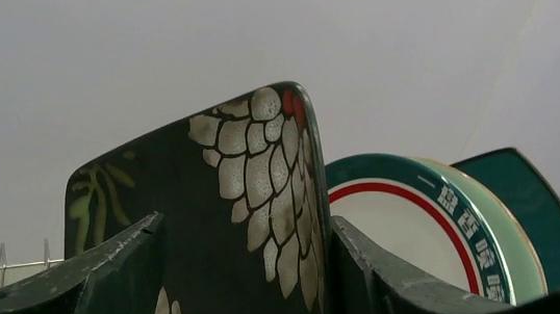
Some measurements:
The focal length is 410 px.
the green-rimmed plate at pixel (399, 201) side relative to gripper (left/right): right
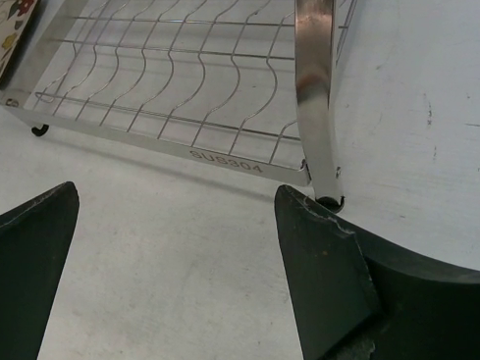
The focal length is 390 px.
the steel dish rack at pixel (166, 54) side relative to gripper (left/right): left
